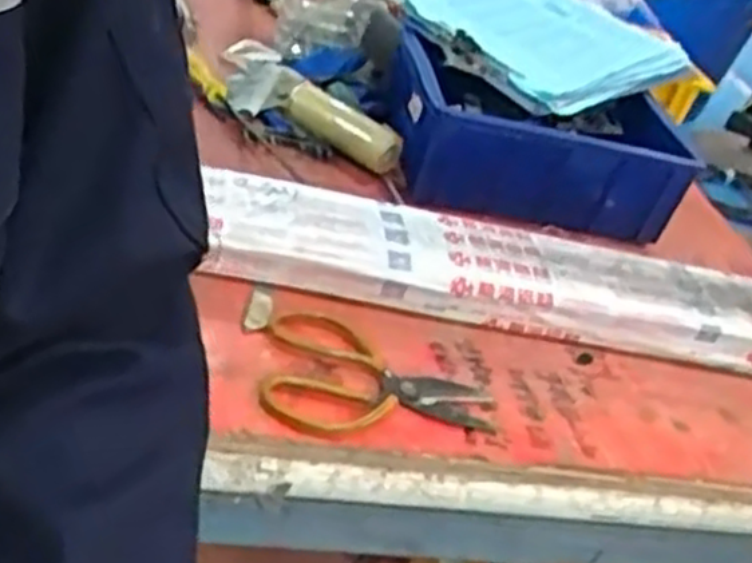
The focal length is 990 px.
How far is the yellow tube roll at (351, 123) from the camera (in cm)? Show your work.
Edges: (287, 97), (399, 160)
Actual size ≈ 13.1 cm
Size in pixels = √((399 − 287)² + (160 − 97)²) = 129 px
Distance = focal length × actual size / size in pixels = 990 × 13.1 / 129 = 100.5 cm
